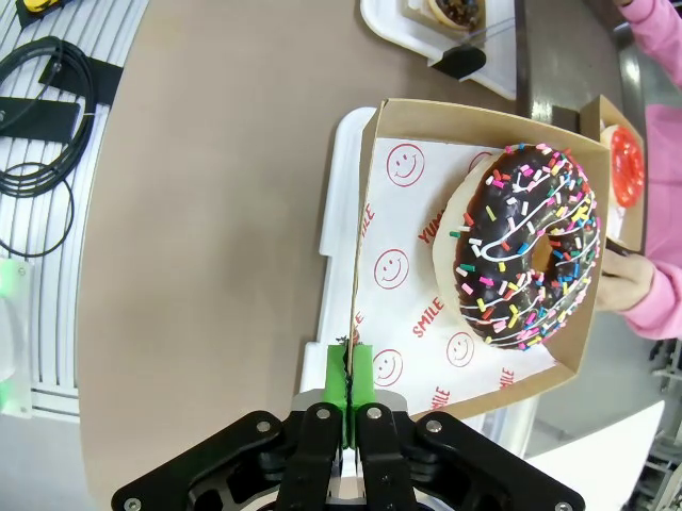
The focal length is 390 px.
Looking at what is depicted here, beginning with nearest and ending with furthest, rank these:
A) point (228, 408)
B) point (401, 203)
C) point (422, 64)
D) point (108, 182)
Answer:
point (401, 203), point (108, 182), point (228, 408), point (422, 64)

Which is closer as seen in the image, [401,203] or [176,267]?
[401,203]

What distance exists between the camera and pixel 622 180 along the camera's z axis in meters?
0.327

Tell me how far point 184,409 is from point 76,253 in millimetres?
270

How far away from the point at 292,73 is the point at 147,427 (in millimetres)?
441

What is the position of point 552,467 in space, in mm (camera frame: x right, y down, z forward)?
(524, 505, 764)

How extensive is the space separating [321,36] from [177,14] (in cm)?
17.8

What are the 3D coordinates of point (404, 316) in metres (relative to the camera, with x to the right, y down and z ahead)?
(0.028, 0.023, 0.171)

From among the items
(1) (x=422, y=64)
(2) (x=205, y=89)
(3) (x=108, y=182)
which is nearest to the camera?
(3) (x=108, y=182)

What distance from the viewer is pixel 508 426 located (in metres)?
0.344

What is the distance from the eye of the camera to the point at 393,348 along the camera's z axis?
172mm

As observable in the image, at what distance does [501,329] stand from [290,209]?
304mm

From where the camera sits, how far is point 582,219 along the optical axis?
16.5 centimetres

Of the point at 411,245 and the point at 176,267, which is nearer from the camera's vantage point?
the point at 411,245

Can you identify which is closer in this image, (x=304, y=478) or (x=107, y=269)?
(x=304, y=478)

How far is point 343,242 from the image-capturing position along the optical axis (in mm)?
438

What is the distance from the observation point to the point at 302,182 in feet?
1.403

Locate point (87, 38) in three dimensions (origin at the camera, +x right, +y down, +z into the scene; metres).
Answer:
(-0.384, -0.342, 0.417)

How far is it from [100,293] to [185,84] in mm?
240

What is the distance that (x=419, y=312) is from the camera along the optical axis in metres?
0.173

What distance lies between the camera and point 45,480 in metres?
0.692

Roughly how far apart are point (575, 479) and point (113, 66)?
1.411m

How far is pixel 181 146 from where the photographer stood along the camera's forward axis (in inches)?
14.54
